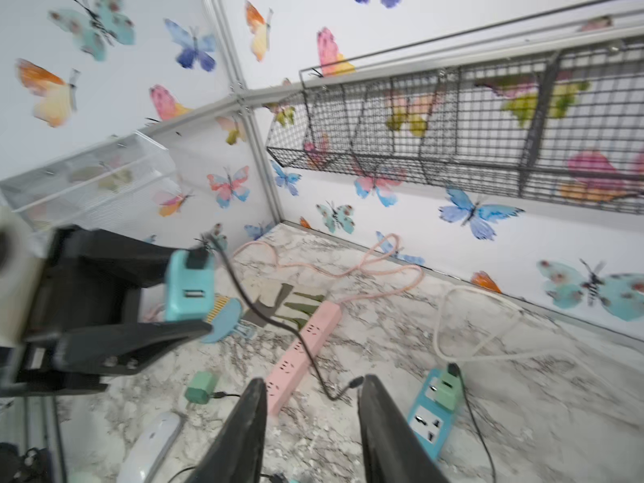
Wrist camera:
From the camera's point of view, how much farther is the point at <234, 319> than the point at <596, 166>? 235 mm.
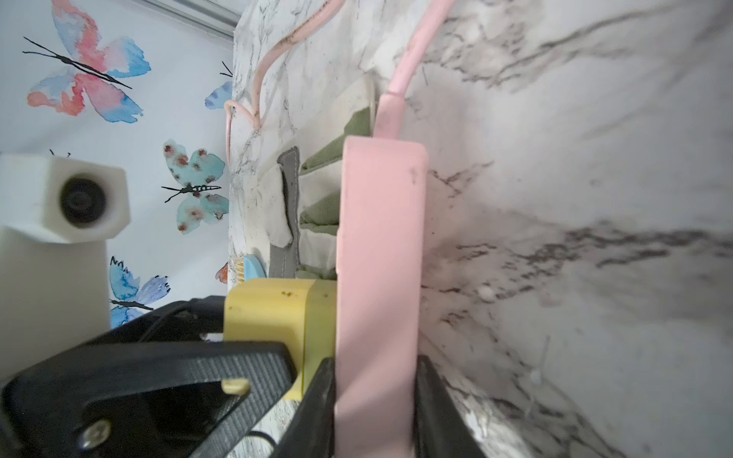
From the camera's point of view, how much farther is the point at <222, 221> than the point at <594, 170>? 425 mm.
